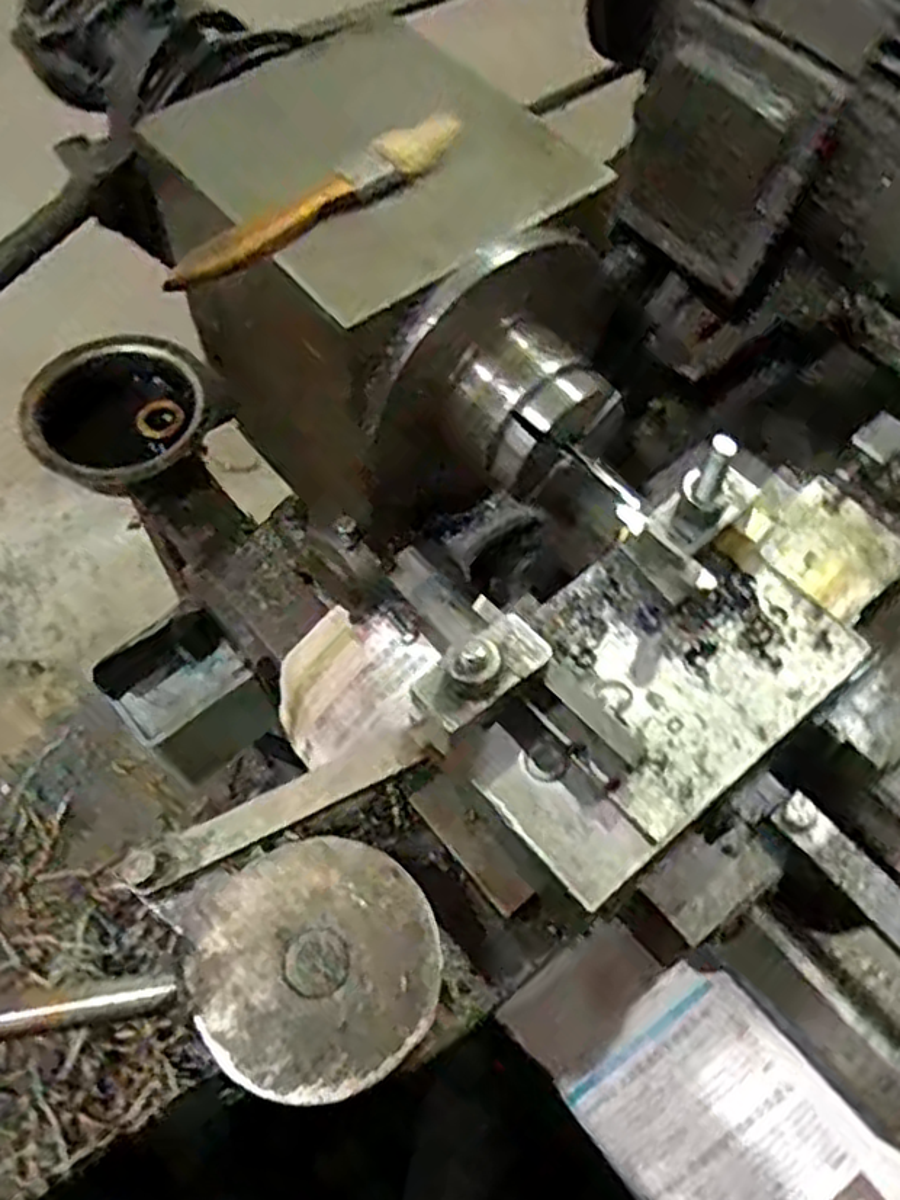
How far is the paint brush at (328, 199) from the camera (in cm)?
40.1
